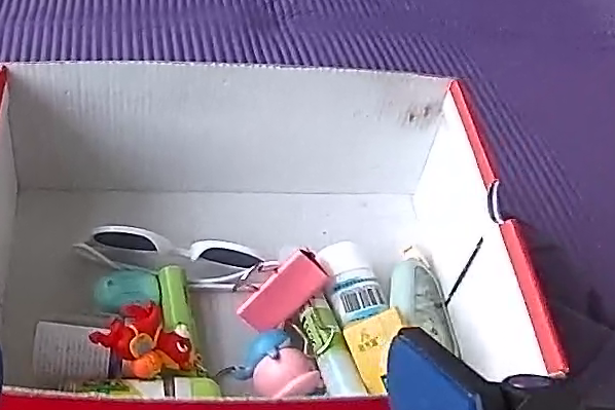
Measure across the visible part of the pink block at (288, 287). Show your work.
True span ≈ 5.5 cm
Endpoints: (246, 324), (320, 260)
Apparent span = √((320 - 246)² + (324 - 260)²) = 98 px
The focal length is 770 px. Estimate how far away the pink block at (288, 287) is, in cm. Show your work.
Depth = focal length × true span / apparent span = 770 × 5.5 / 98 = 43.2 cm
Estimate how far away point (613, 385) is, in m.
0.39
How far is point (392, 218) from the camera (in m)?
0.52
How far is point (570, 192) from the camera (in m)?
0.56
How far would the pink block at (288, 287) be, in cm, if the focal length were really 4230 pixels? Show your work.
Depth = focal length × true span / apparent span = 4230 × 5.5 / 98 = 237.4 cm
